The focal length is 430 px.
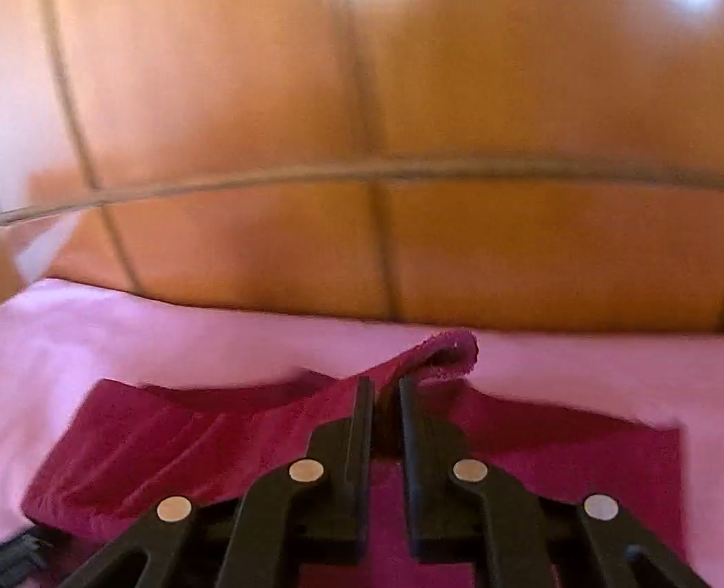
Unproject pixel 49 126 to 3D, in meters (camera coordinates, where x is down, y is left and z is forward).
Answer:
(-0.235, 0.448, 0.452)

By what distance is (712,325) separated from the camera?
1.185 ft

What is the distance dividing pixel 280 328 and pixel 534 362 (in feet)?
0.870

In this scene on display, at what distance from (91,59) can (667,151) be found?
0.624 metres

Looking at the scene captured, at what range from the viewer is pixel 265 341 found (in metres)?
0.443

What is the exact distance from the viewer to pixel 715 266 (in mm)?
326

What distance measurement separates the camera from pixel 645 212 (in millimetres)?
325

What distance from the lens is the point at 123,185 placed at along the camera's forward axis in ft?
1.564

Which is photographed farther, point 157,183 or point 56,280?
point 56,280

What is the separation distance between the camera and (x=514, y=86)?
0.987 feet

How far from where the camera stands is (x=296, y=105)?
1.193ft

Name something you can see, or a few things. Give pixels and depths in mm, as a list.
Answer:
- shiny brown wooden wall (450,65): 306 mm

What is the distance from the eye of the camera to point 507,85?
11.90 inches

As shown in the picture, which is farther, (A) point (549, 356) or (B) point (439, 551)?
(A) point (549, 356)

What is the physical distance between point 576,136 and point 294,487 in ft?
1.137

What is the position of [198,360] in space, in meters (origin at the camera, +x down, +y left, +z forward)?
(0.071, 0.176, 0.431)

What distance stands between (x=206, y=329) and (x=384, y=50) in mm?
357

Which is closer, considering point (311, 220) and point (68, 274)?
point (311, 220)
